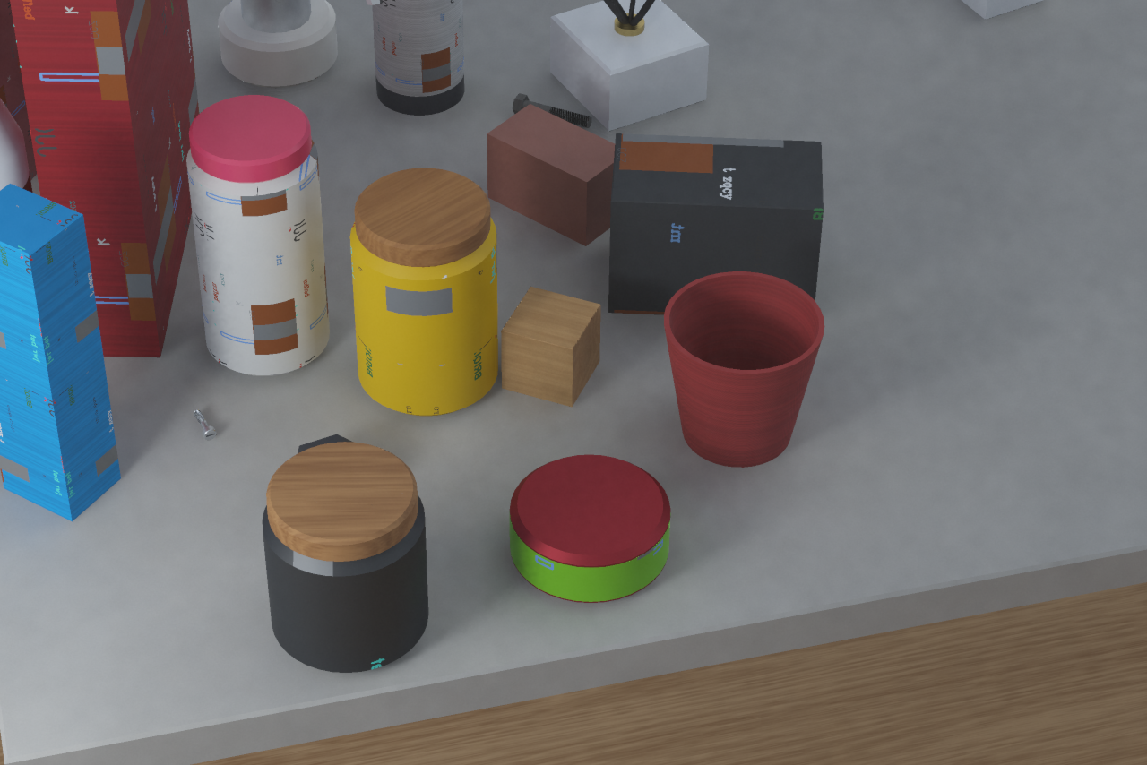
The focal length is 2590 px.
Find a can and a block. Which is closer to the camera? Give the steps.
Can: at (590, 528), depth ≈ 134.7 cm
Block: at (552, 173), depth ≈ 157.0 cm
Depths: 134.7 < 157.0
Answer: can
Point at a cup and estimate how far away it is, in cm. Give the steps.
Pixel: (741, 339)
Endpoints: (701, 456), (759, 273)
Size in the image = √((759 − 701)² + (456 − 273)²) = 192 px
Physical size ≈ 10.7 cm
Depth = focal length × physical size ÷ size in the image = 2590 × 10.7 ÷ 192 = 144.3 cm
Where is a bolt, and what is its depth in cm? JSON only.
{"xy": [207, 429], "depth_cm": 144.4}
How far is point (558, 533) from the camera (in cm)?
134.4
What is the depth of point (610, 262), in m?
1.51
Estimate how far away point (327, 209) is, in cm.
161.2
